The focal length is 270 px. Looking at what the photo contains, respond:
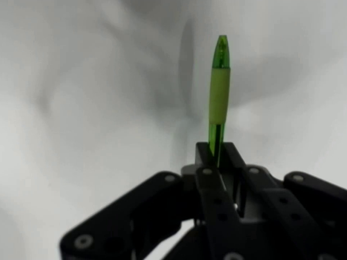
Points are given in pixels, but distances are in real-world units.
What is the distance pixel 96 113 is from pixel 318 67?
0.184 m

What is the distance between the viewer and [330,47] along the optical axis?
0.204m

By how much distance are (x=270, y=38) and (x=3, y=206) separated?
0.301 m

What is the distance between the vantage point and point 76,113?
227mm

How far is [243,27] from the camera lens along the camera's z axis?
19.6 cm

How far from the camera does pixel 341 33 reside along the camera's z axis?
200mm

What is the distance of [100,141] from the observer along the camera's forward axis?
23.9 cm

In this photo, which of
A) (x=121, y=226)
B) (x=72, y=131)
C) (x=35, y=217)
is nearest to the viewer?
(x=121, y=226)

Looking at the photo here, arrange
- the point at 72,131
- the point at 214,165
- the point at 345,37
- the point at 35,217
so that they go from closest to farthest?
the point at 214,165 → the point at 345,37 → the point at 72,131 → the point at 35,217

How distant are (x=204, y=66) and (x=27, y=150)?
17.8 centimetres

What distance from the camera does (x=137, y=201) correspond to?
0.103m

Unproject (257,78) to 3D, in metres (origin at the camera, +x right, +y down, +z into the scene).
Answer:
(0.067, -0.041, 0.214)

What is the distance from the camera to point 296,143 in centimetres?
24.1

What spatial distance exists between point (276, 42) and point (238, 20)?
35 mm

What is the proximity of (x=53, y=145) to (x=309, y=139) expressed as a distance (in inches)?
9.06

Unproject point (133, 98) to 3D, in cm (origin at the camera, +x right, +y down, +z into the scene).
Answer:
(-3.3, -2.6, 22.1)

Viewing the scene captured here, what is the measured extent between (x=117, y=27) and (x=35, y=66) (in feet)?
0.245

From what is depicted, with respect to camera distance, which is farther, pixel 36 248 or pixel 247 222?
pixel 36 248

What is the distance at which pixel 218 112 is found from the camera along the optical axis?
0.484ft

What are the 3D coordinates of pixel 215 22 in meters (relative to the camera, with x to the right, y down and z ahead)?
(0.030, -0.078, 0.194)

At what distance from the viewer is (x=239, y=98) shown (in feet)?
0.725

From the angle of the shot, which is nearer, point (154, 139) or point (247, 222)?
point (247, 222)

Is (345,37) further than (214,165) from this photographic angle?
Yes
